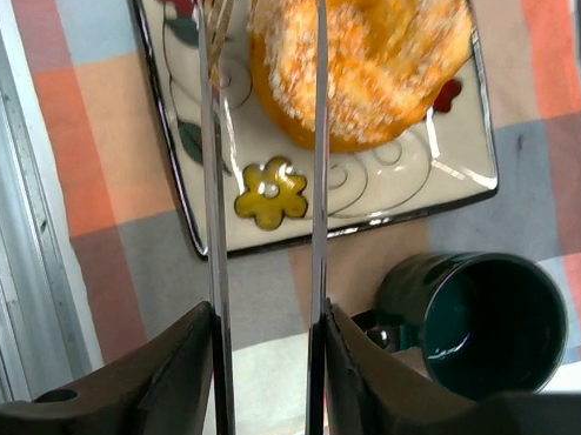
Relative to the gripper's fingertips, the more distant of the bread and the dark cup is the dark cup.
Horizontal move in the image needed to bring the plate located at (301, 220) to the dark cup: right.
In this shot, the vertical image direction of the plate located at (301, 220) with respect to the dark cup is up.
